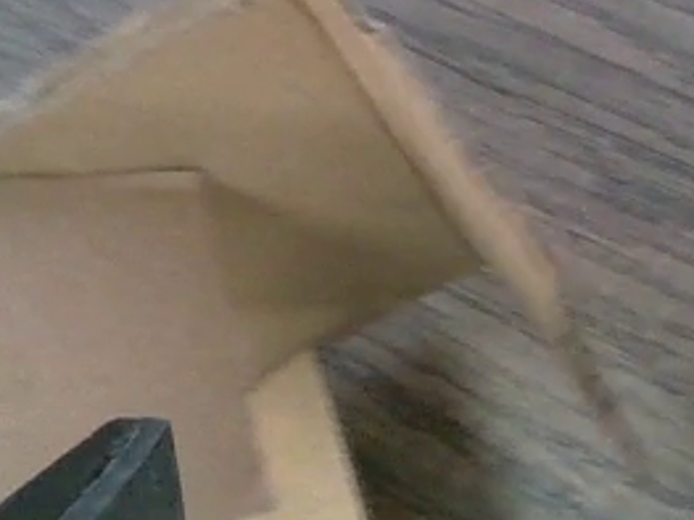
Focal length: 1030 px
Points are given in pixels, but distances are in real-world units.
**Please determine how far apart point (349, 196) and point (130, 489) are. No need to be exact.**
~7 cm

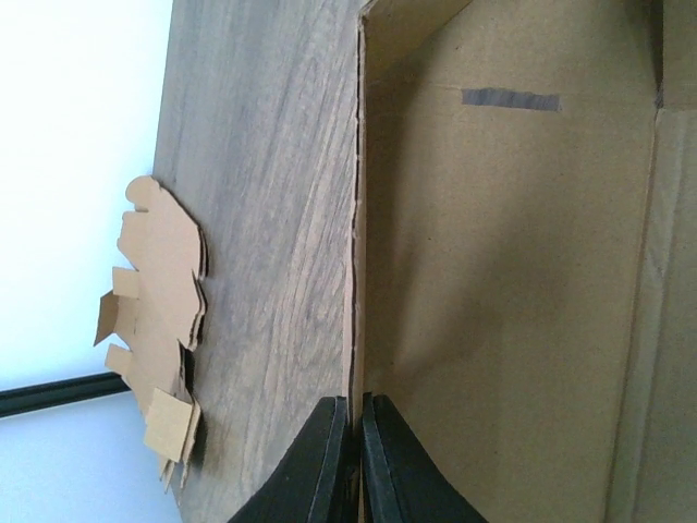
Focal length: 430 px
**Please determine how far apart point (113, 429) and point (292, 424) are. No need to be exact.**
~52 cm

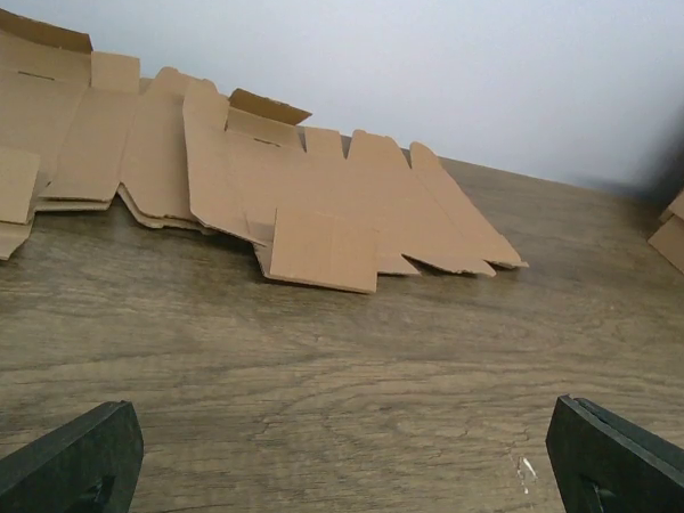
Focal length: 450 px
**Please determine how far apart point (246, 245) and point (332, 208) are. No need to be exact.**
~11 cm

